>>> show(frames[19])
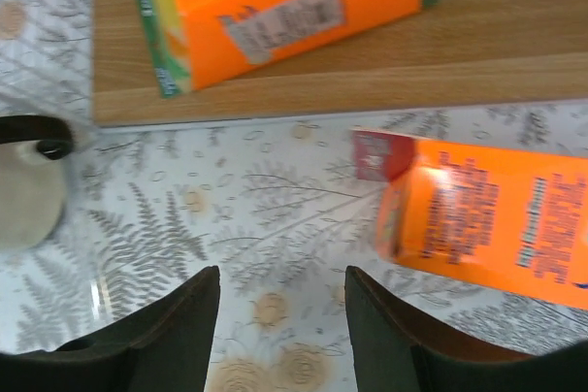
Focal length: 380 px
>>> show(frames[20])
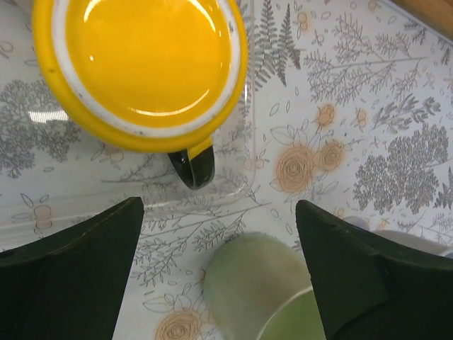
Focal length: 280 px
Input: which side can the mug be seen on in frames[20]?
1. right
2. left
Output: 2
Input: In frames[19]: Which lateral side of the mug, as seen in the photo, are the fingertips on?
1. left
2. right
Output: 2
